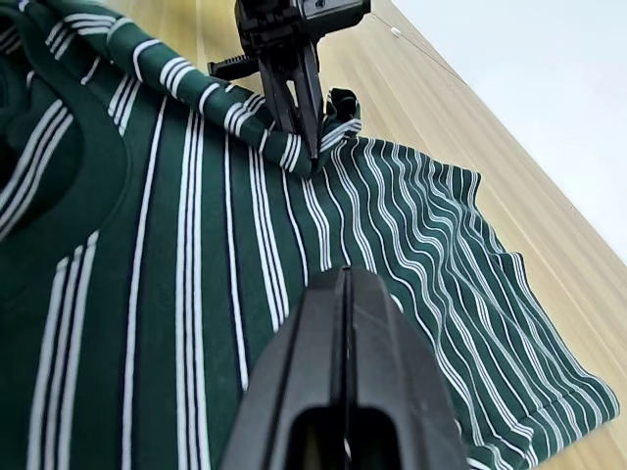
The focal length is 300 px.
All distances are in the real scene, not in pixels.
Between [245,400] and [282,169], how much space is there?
0.19 meters

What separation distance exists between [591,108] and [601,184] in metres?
0.15

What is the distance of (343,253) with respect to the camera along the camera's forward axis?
21.3cm

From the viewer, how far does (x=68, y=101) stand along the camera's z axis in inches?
6.38

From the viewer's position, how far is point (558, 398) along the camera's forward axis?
0.24 metres

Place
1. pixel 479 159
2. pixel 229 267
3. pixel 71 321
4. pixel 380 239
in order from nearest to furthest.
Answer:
pixel 71 321
pixel 229 267
pixel 380 239
pixel 479 159

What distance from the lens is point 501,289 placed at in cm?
30.2

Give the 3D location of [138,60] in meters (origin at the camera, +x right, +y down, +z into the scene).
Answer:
(-0.117, -0.124, 0.190)

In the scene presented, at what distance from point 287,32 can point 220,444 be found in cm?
24.4

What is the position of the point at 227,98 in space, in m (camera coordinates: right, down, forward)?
(-0.065, -0.109, 0.208)

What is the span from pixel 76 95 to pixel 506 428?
342 mm

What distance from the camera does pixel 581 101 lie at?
22.49 inches

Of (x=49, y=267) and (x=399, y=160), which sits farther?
(x=399, y=160)

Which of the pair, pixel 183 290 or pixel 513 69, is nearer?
pixel 183 290

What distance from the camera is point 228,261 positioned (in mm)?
163

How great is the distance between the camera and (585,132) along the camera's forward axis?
57.4 cm

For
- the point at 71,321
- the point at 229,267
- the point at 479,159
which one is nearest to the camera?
the point at 71,321

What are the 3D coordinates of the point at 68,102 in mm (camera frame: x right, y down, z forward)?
(-139, -83, 161)

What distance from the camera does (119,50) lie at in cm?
18.7

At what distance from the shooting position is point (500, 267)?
1.073 feet

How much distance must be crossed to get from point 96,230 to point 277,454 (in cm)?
13.5

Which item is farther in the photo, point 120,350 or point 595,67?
point 595,67

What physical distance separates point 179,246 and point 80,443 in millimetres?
88
